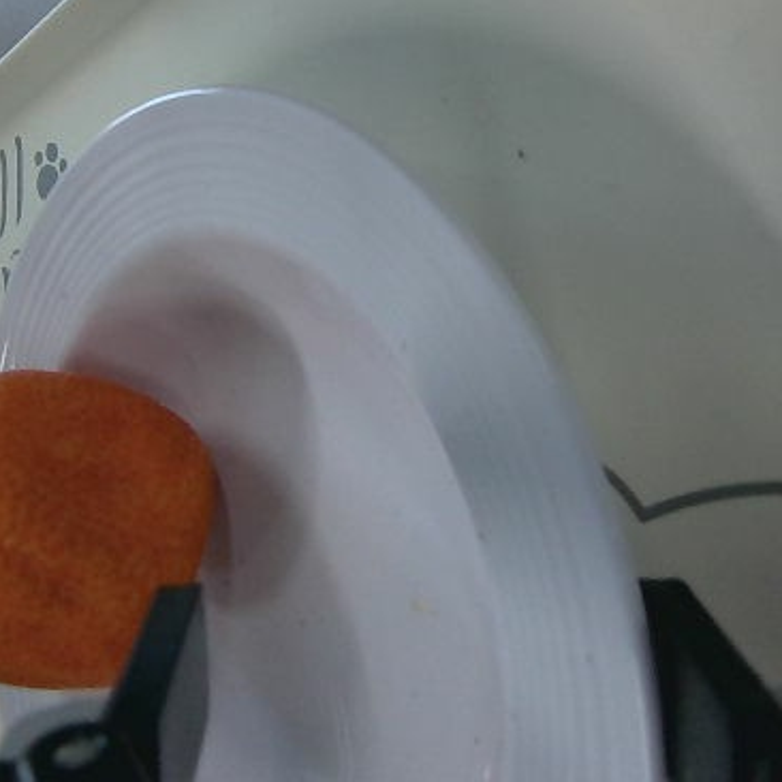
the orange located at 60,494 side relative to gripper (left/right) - left
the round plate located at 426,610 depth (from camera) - 20 cm
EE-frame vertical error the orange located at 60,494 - up 1 cm
